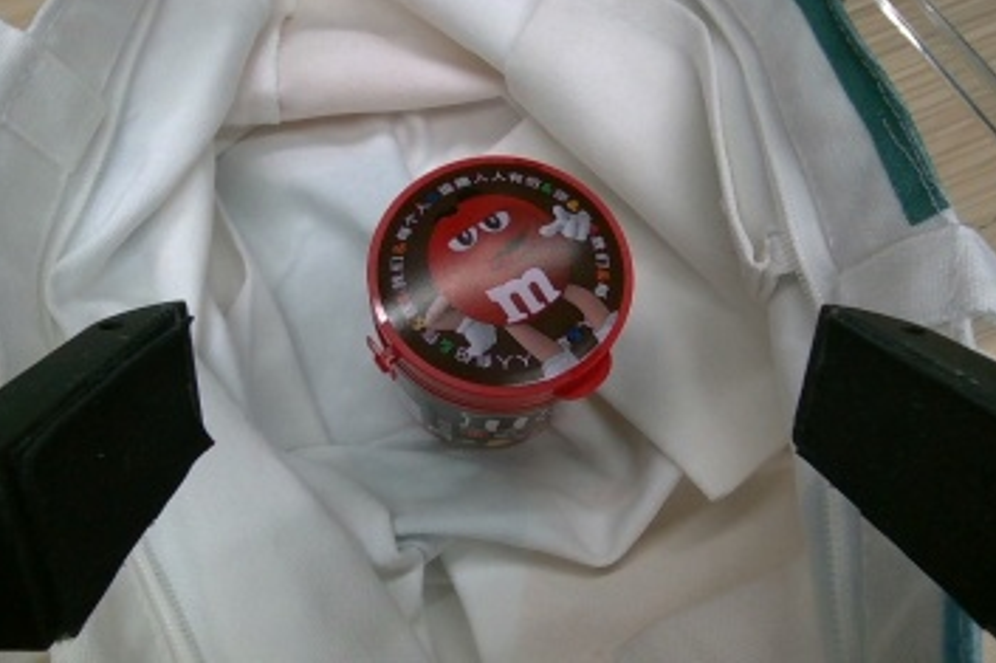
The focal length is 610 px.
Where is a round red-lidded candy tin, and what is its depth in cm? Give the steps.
Pixel: (498, 260)
Edge pixels: (371, 300), (627, 300)
Size in the image = 627 - 371 = 256 px
True size ≈ 6.1 cm
Distance = focal length × true size / size in the image = 610 × 6.1 / 256 = 14.5 cm
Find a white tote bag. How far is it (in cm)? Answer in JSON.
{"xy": [215, 122], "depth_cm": 20.6}
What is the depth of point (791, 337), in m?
0.158
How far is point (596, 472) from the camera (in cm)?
20.8
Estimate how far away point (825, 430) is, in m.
0.087
